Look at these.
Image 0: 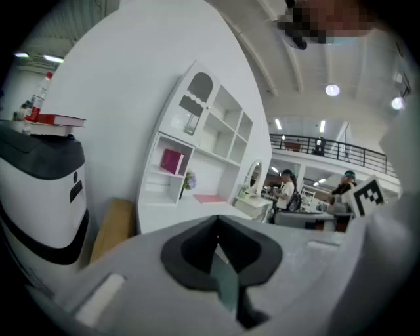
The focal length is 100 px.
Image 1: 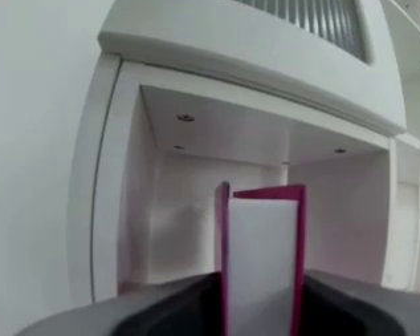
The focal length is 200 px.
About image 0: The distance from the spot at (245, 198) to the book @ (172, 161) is 59.1 in.
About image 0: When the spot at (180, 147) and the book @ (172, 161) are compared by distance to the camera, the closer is the book @ (172, 161).
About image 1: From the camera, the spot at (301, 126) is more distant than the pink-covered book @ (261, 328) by 3.3 in.
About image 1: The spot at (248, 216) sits 3.4 in from the camera.
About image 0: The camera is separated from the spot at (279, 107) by 113.2 in.
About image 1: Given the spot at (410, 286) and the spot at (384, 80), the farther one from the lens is the spot at (410, 286).
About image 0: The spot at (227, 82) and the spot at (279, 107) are 123.4 in apart.
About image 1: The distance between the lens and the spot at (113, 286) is 4.4 in.
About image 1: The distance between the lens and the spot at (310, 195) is 11.5 in.
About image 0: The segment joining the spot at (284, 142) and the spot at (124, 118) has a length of 211.7 in.
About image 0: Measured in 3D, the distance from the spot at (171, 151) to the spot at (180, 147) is 6.4 in.
